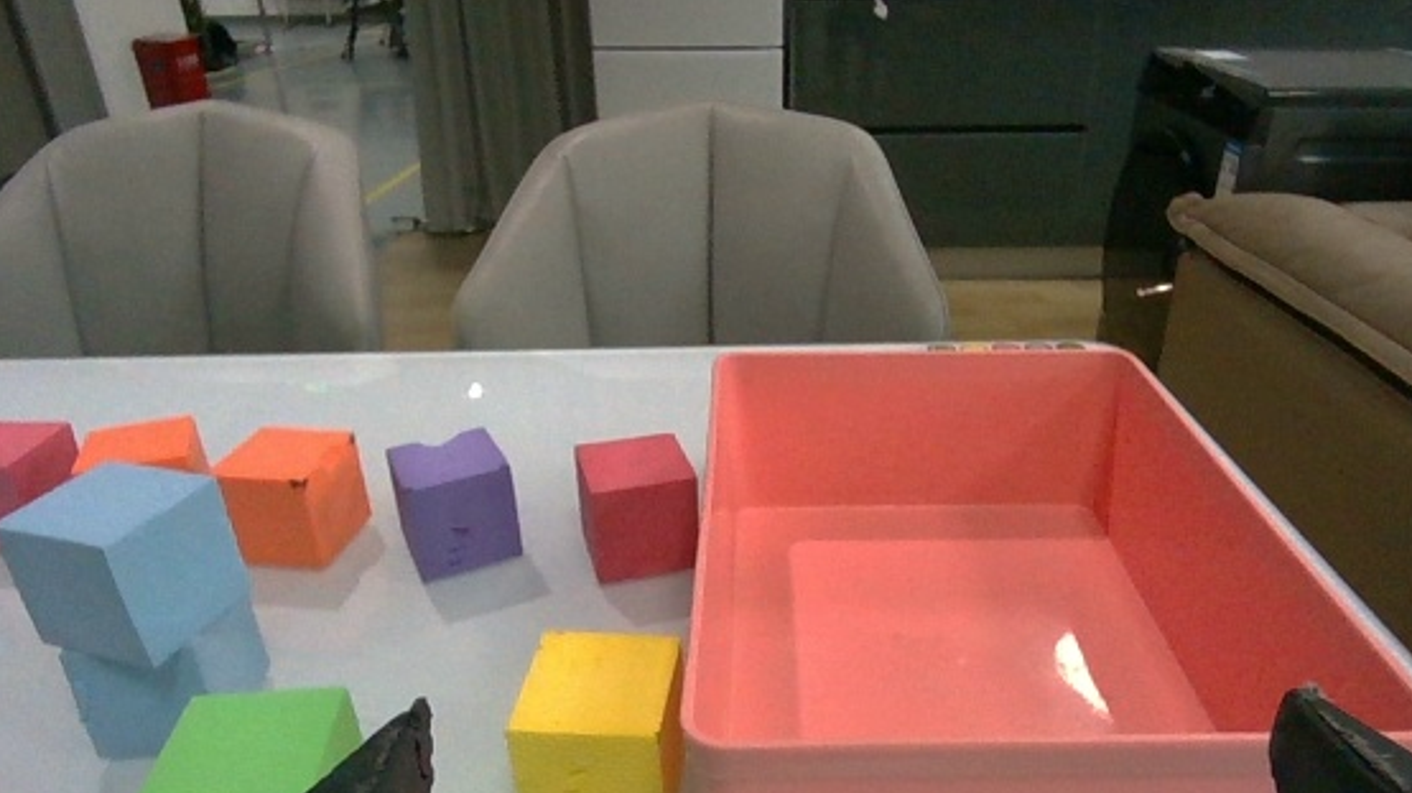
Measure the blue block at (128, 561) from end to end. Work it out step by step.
Actual size ≈ 8.8 cm
Opposite edges: (88, 472), (171, 655)
Size in the image = √((171 − 88)² + (655 − 472)²) = 201 px
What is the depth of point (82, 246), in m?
1.059
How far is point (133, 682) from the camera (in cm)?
44.0
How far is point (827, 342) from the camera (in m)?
1.075
